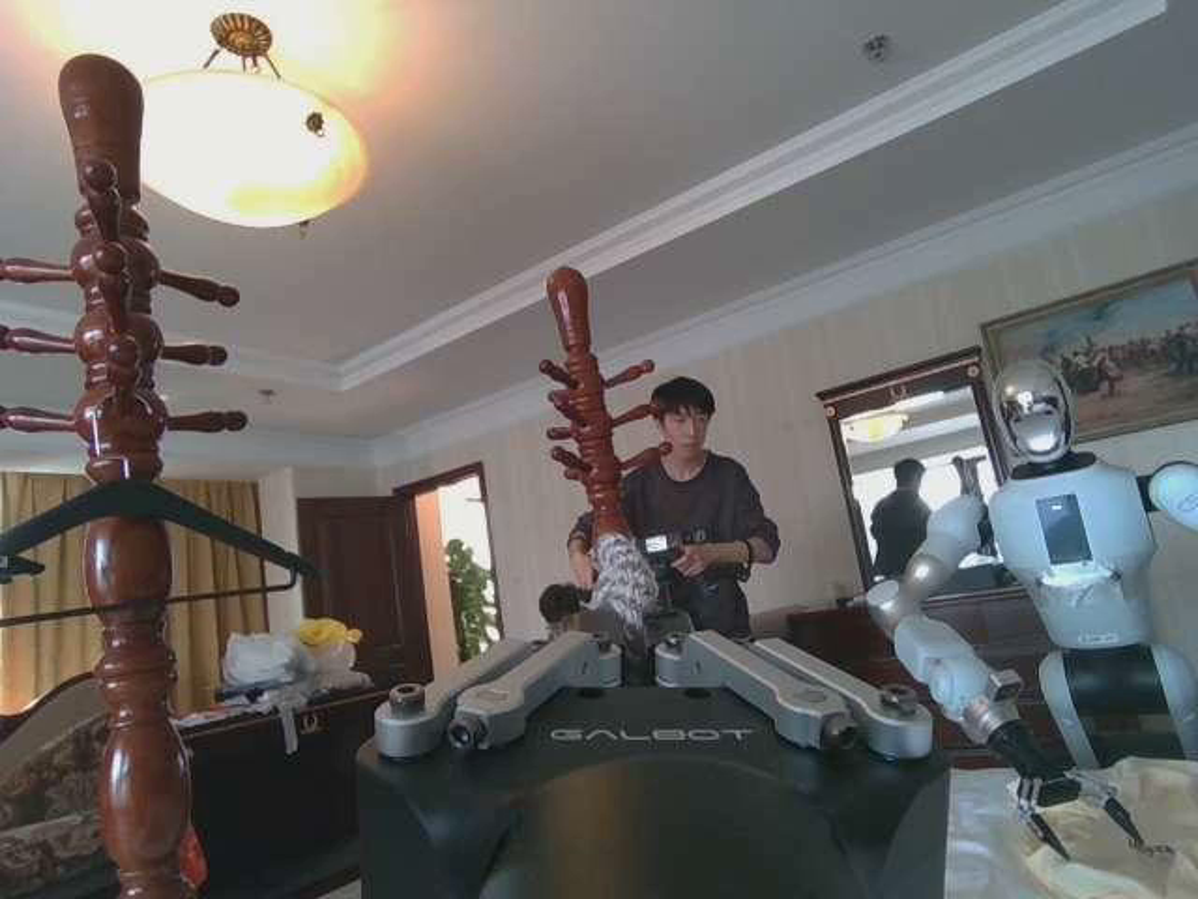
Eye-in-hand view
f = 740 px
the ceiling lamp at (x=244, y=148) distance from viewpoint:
1.72 m.
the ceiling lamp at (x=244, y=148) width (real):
0.46 m.
